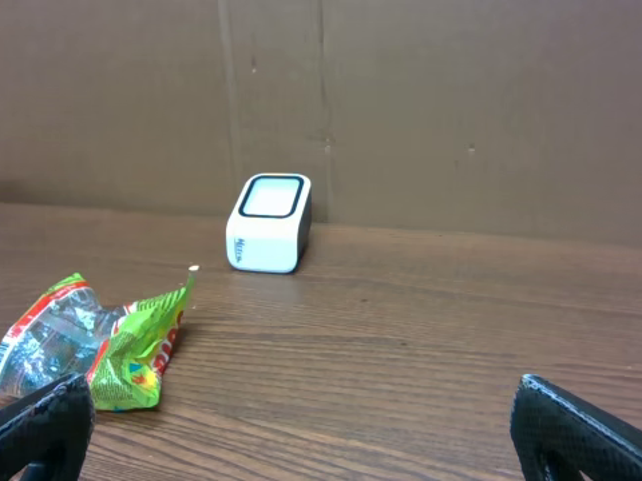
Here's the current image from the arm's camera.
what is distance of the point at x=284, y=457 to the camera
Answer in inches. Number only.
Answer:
11.6
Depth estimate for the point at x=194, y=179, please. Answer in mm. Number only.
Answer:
703
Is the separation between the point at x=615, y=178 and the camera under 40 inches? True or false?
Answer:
True.
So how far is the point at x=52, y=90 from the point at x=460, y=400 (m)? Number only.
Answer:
0.769
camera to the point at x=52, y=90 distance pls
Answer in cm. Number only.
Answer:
70.5
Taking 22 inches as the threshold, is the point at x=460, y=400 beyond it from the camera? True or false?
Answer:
False.
